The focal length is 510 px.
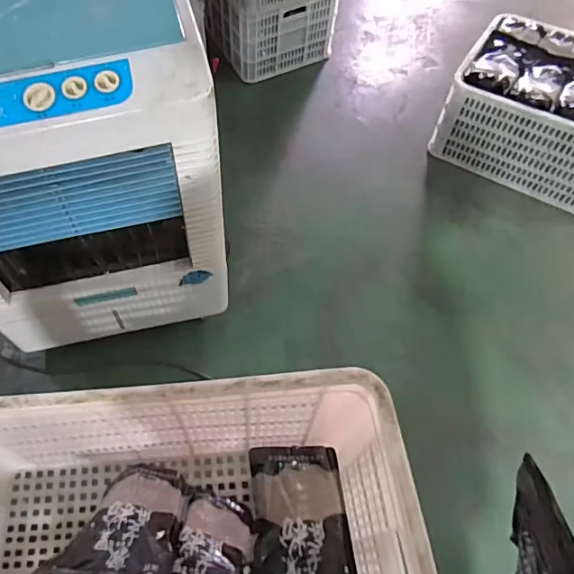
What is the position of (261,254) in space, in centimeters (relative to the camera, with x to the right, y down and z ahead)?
(-9.1, -11.2, 169.7)

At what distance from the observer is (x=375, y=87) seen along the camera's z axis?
2088 mm

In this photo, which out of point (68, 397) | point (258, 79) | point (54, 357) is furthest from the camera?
point (258, 79)

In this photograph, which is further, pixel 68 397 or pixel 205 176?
pixel 205 176

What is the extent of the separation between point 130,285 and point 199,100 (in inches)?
23.16

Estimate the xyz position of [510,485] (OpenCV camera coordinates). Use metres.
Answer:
(0.522, 0.468, 1.414)

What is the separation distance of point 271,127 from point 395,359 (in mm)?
1014

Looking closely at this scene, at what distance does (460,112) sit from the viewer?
172.4 cm

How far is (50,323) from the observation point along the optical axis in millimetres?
1270

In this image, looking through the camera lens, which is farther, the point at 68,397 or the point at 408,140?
the point at 408,140

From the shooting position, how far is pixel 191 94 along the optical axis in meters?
0.76

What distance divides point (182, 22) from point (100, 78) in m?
0.18

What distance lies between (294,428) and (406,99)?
1.64m

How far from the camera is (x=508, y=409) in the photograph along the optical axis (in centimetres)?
147.6

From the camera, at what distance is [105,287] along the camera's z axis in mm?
1207

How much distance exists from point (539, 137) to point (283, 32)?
0.97 m

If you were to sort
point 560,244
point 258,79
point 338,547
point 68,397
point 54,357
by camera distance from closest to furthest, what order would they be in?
1. point 68,397
2. point 338,547
3. point 54,357
4. point 560,244
5. point 258,79

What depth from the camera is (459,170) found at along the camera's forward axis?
1.84 meters

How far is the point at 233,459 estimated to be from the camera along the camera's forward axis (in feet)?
3.02

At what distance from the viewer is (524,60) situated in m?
1.71

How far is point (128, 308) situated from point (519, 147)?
1330mm

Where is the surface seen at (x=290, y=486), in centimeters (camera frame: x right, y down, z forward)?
(-0.2, 31.3, 86.9)

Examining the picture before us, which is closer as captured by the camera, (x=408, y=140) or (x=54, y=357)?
(x=54, y=357)
